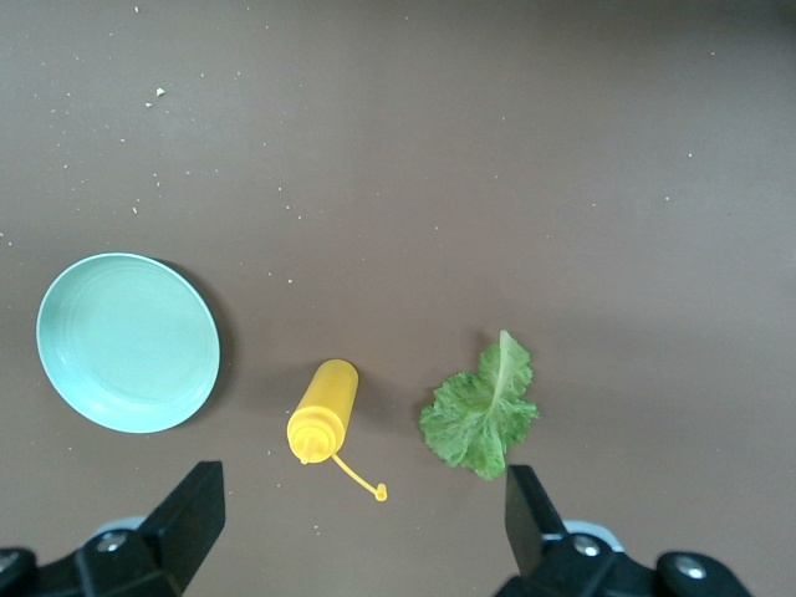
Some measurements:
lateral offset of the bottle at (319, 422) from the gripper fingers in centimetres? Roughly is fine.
left 5

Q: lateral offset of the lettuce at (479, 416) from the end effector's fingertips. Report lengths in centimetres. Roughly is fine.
right 10

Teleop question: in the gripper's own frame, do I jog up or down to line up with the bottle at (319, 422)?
down

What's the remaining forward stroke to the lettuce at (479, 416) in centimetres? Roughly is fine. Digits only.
33

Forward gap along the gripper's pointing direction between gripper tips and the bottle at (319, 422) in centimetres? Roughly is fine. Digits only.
21

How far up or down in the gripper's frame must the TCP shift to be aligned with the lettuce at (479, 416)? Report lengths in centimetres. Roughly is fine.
down 10

